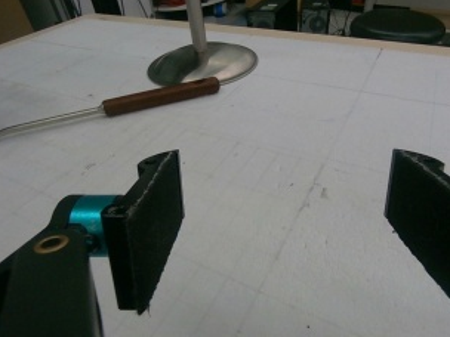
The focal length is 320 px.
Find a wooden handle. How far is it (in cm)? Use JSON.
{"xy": [163, 96], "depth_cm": 34.8}
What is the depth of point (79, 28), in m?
0.610
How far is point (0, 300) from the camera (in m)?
0.064
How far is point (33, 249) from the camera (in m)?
0.062
